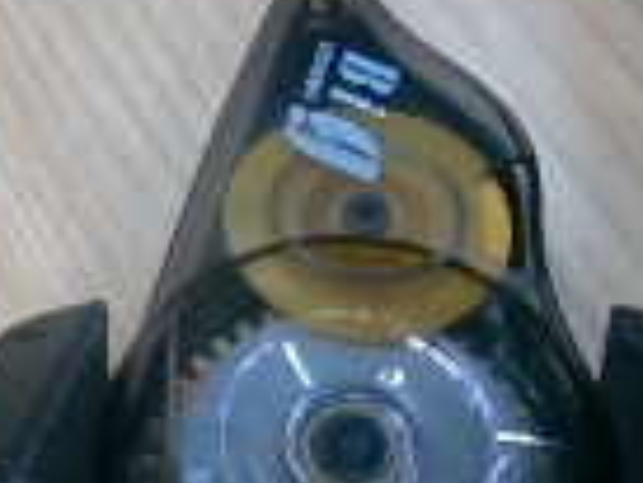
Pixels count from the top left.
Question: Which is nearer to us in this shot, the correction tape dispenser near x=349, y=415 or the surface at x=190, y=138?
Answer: the correction tape dispenser near x=349, y=415

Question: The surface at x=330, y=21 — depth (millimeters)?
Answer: approx. 111 mm

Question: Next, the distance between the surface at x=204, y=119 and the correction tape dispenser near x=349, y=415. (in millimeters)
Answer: approx. 68 mm

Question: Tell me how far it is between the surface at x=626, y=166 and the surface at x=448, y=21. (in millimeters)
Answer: approx. 33 mm

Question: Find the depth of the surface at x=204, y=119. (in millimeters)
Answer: approx. 142 mm

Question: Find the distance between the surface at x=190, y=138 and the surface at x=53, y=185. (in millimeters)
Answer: approx. 19 mm

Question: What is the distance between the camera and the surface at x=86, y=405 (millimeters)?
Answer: approx. 86 mm

